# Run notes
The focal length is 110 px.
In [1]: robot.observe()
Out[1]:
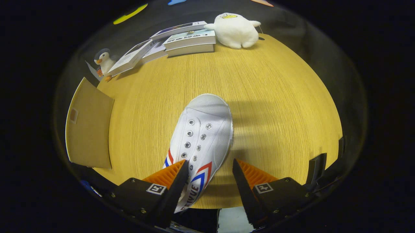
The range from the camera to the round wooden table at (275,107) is 0.20 meters.
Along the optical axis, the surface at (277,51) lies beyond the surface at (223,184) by 0.11 meters.
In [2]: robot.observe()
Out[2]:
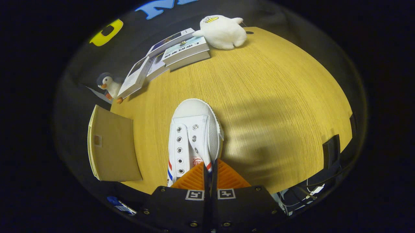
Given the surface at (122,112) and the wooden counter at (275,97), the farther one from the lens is the surface at (122,112).
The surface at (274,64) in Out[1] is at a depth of 0.24 meters.
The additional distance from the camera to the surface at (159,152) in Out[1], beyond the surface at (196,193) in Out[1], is 0.08 meters.
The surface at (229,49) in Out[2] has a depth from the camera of 0.28 meters.
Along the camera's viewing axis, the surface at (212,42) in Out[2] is 0.26 meters out.
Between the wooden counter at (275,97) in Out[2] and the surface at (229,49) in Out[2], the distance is 0.25 meters.
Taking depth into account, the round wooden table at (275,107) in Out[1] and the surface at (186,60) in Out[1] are 0.29 meters apart.
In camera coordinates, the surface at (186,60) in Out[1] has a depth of 0.27 meters.
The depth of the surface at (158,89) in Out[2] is 0.34 meters.
